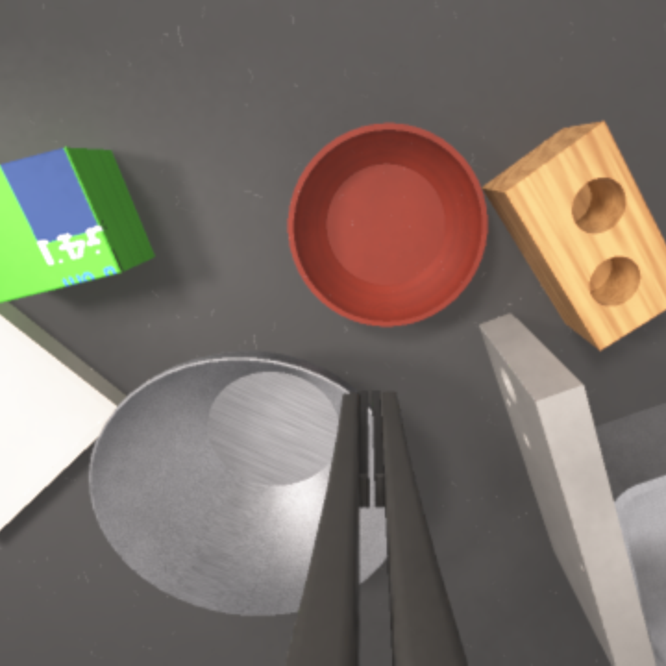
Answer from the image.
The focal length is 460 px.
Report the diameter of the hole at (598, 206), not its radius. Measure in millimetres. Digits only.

27

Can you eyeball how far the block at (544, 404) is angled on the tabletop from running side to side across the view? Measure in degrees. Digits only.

67

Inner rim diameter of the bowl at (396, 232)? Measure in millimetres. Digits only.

99

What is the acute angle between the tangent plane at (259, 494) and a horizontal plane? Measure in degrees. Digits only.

48

